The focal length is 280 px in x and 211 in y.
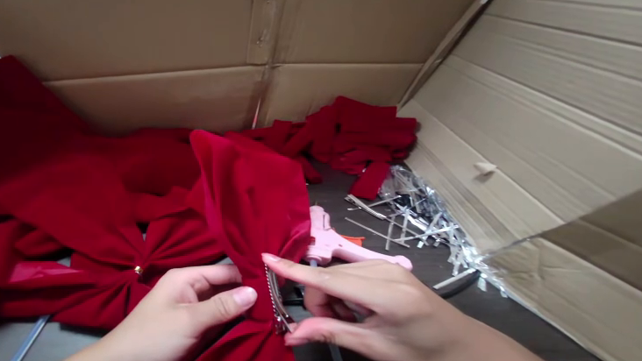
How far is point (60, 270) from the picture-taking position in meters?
0.193

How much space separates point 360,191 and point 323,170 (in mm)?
79

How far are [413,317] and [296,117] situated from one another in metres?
0.462

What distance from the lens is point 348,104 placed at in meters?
0.527

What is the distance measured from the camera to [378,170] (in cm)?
51.3

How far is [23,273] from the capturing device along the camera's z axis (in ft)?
0.579

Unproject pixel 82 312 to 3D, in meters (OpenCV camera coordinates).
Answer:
(-0.193, 0.152, 0.186)

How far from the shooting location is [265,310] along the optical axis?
194 mm

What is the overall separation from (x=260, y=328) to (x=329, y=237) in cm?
17.0

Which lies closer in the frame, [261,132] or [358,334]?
[358,334]

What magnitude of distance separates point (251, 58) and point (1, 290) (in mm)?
467

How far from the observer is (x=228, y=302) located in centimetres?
18.6

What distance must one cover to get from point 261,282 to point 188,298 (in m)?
0.053

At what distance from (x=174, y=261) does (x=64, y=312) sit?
0.111 metres

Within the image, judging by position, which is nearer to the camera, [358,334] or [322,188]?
[358,334]

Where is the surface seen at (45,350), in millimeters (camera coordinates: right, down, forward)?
(-223, 196, 174)

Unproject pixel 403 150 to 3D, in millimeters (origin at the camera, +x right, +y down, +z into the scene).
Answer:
(116, -63, 522)

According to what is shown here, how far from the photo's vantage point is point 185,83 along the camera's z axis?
37.0cm

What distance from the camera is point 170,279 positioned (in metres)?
0.180

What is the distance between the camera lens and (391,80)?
21.62 inches
